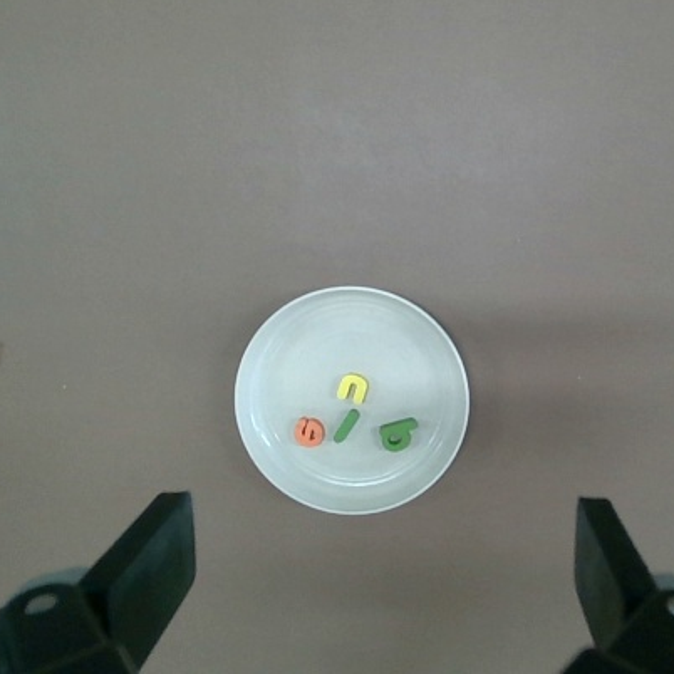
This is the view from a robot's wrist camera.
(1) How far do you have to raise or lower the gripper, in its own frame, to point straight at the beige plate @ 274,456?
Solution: 14.5 cm down
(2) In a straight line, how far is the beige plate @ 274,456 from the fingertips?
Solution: 43.2 cm
